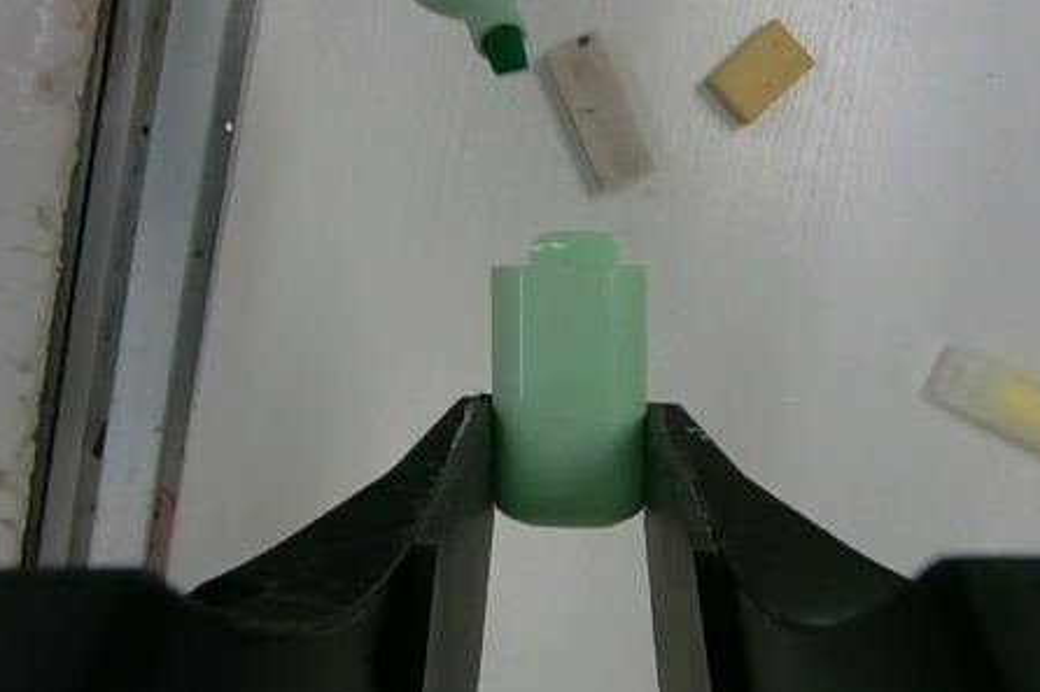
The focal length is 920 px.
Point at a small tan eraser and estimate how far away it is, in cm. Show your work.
Location: (759, 73)
Endpoints: (725, 104), (794, 40)
Size in the image = sqrt((794 - 725)**2 + (104 - 40)**2) = 94 px
True size ~ 3.3 cm
Depth = focal length * true size / size in the image = 920 * 3.3 / 94 = 32.3 cm
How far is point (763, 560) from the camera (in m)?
0.081
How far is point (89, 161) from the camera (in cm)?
33.9
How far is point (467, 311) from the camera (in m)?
0.335
